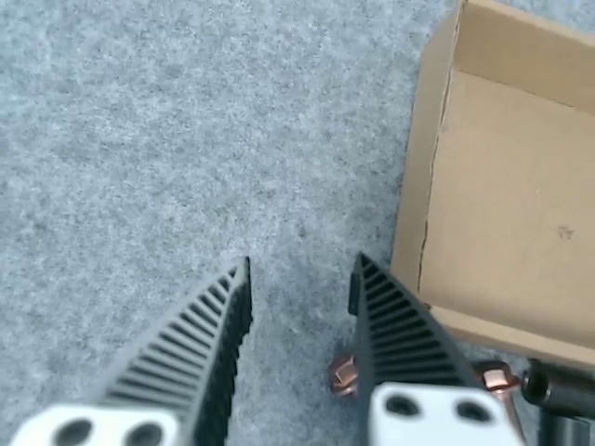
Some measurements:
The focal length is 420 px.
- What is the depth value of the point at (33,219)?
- approx. 0.169 m
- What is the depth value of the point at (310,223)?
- approx. 0.189 m
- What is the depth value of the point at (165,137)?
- approx. 0.188 m
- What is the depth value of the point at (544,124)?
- approx. 0.226 m
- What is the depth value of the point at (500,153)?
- approx. 0.216 m
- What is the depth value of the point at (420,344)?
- approx. 0.095 m
